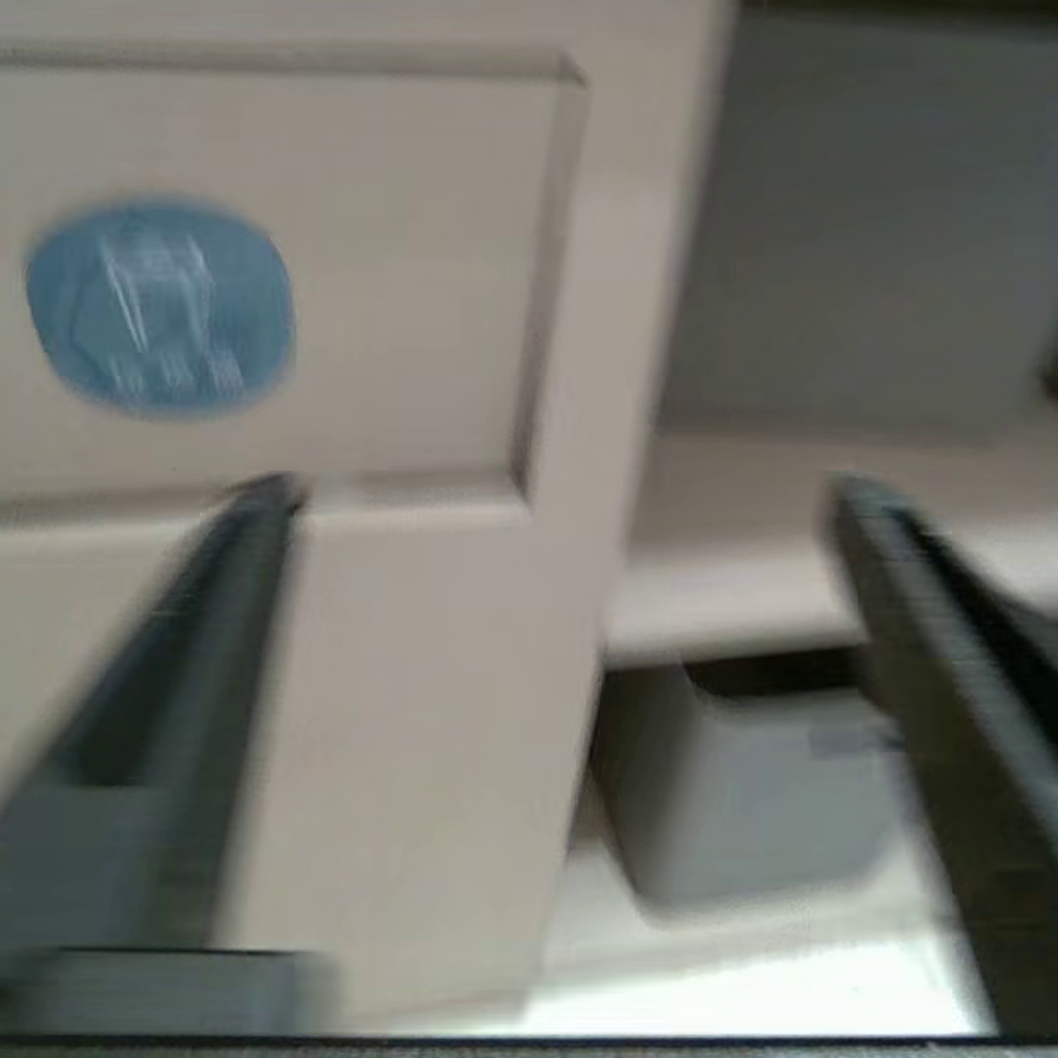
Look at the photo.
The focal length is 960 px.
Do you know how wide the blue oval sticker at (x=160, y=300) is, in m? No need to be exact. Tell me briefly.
Looks like 0.10 m.
